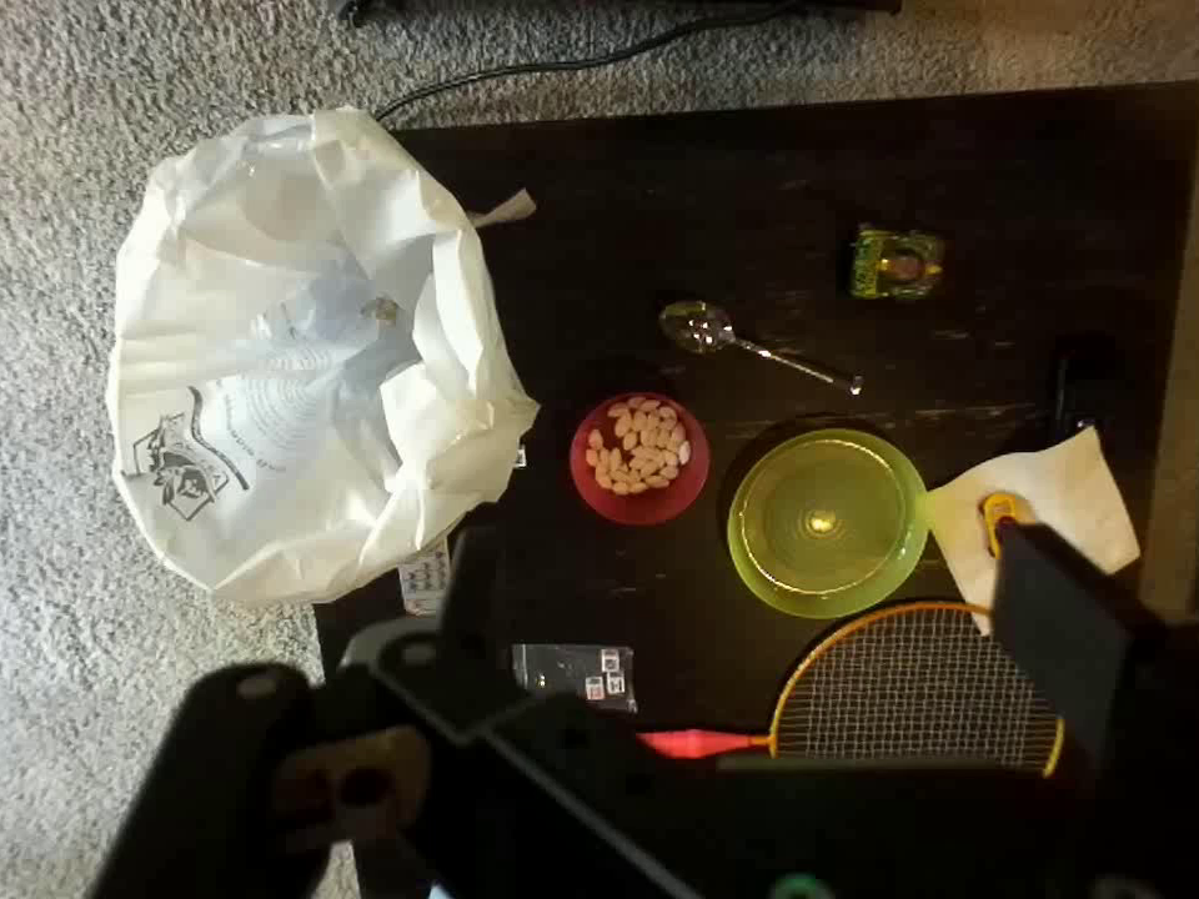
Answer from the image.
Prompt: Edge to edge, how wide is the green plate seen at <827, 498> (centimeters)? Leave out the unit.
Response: 18.7

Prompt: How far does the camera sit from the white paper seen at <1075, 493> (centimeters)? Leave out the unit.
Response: 84.7

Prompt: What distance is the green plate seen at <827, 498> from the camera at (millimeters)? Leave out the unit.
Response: 849

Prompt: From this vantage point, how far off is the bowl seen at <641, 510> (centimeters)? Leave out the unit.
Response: 85.0

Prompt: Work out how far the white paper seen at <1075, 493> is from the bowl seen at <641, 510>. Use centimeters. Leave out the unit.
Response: 40.2

